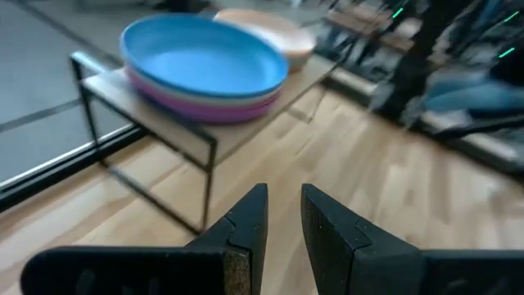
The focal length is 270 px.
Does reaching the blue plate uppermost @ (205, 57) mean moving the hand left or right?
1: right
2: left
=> 2
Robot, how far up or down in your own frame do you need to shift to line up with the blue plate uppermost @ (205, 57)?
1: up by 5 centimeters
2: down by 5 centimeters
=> 1
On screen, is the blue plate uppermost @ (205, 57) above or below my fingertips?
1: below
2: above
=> 2
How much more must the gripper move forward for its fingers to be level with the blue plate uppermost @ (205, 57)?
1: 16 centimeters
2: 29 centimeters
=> 2
